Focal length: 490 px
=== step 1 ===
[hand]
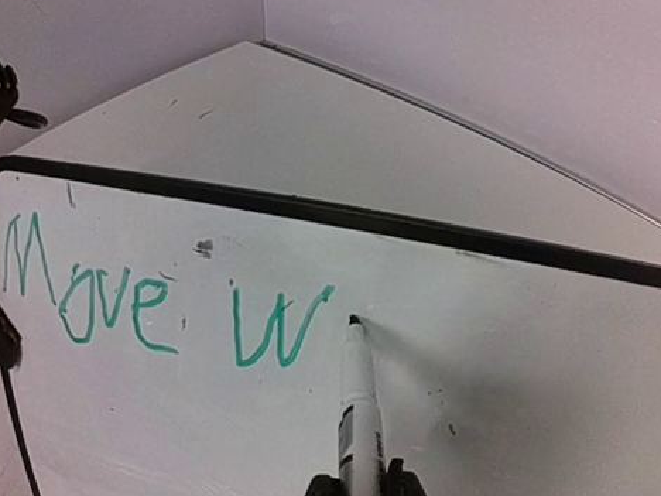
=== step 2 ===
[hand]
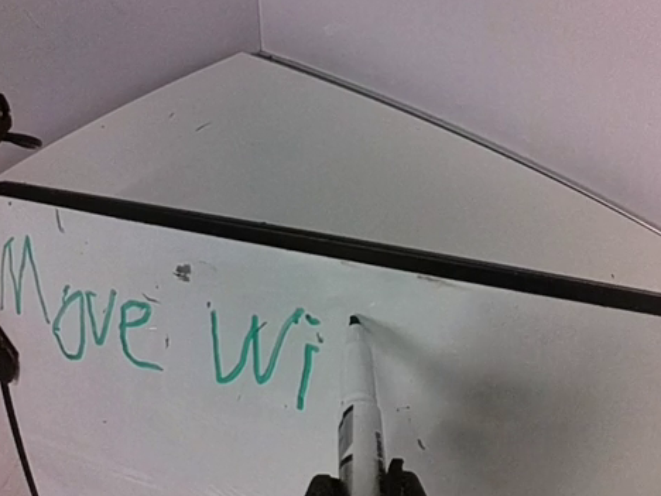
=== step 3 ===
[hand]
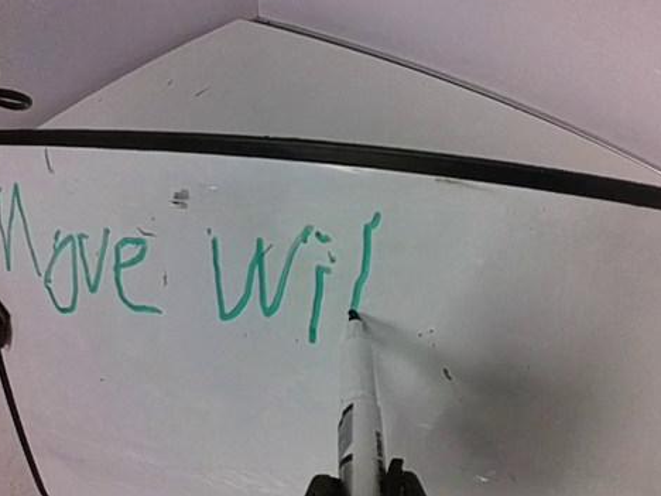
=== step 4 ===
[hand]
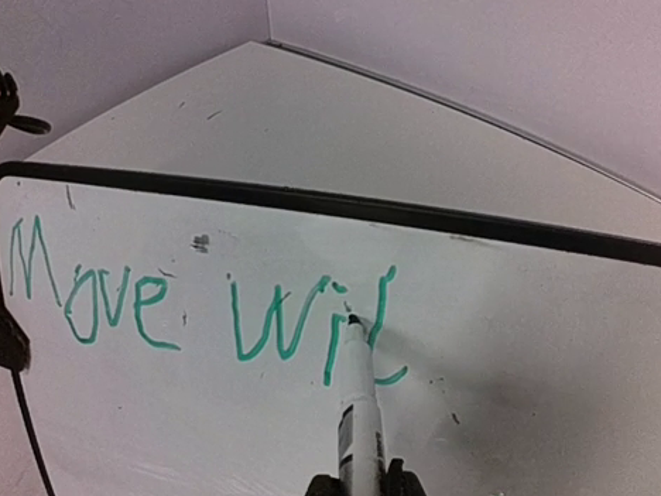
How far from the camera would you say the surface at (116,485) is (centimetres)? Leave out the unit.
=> 18.9
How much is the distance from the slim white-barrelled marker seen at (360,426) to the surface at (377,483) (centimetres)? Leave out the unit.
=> 1.4
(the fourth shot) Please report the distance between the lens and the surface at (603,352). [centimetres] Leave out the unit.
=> 11.8
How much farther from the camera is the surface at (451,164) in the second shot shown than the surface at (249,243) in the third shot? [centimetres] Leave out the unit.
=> 37.7
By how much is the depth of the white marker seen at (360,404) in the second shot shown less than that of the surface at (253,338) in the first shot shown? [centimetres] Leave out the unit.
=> 4.3
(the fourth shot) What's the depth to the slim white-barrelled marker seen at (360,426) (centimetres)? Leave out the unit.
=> 9.6
